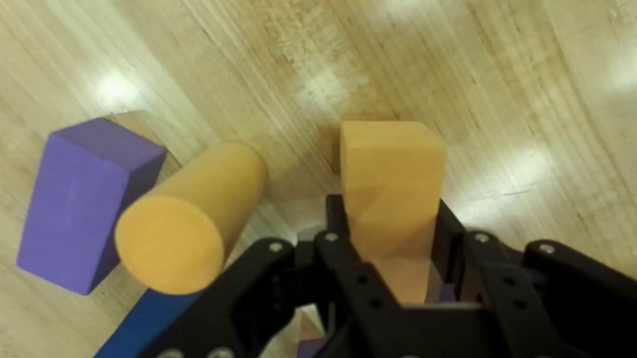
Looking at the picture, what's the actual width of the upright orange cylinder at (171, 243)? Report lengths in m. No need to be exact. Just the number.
0.04
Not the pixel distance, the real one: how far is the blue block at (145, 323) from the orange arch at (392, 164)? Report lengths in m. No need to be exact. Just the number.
0.14
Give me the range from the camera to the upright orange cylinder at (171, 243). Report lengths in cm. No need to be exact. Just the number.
12
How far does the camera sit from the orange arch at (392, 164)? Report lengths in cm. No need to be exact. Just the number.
14
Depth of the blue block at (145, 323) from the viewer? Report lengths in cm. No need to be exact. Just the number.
18
